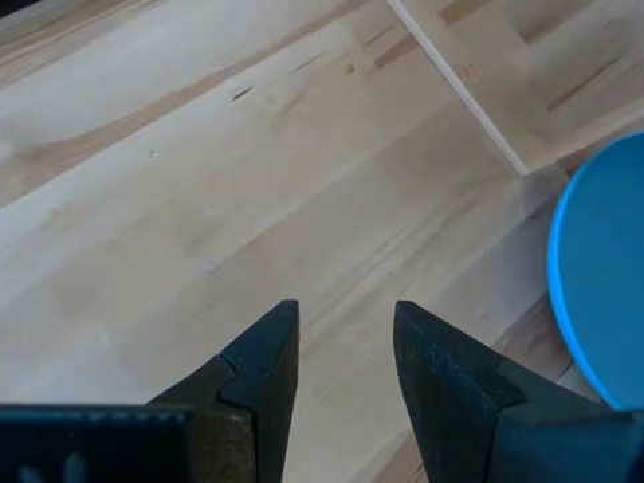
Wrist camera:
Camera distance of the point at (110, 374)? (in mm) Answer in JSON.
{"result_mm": 215}
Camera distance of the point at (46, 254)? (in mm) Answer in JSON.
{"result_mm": 220}
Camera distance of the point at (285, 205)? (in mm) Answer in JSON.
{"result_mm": 254}
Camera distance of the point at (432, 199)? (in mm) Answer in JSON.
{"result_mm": 276}
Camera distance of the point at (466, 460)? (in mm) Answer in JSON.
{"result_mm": 70}
